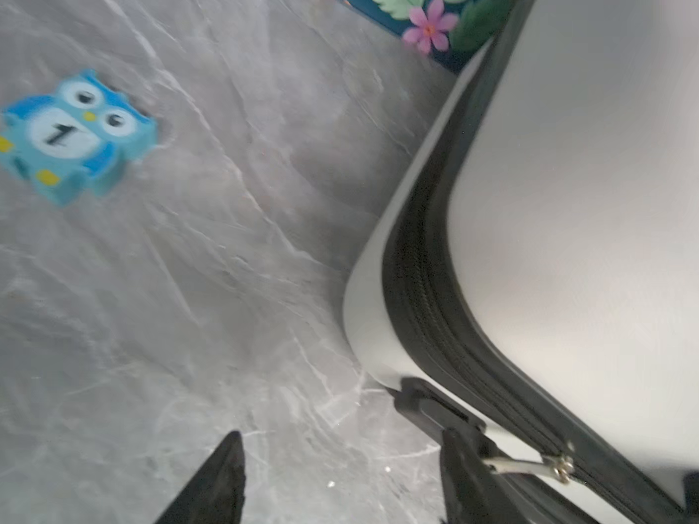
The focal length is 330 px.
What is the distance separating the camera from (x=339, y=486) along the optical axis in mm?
200

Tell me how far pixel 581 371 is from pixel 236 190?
0.213 m

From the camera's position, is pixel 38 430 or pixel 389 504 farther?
pixel 389 504

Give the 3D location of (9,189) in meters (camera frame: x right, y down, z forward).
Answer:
(-0.181, -0.036, 0.177)

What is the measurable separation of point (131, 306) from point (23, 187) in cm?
8.3

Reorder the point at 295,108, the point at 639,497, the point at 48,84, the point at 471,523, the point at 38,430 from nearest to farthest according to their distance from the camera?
the point at 471,523 → the point at 639,497 → the point at 38,430 → the point at 48,84 → the point at 295,108

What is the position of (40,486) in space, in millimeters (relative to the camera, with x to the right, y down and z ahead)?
(-136, 93, 148)

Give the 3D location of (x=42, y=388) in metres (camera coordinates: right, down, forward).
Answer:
(-0.145, 0.056, 0.158)

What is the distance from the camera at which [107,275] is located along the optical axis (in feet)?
0.604

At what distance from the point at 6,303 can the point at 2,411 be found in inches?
1.84

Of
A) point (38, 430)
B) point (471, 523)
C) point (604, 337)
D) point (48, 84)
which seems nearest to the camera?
point (471, 523)

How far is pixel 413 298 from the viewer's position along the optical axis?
0.128m

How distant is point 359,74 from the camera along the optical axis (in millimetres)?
330

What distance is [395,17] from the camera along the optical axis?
0.383 meters

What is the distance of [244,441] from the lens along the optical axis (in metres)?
0.186

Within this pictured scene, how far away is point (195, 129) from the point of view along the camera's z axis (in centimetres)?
23.4

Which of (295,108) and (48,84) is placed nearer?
(48,84)

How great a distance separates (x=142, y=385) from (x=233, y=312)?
5.7 centimetres

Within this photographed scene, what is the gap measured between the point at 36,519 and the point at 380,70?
0.391 m

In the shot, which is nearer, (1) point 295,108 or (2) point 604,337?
(2) point 604,337

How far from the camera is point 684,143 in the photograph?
0.238 ft

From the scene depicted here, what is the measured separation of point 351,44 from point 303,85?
0.091 meters

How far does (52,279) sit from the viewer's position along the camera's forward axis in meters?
0.173
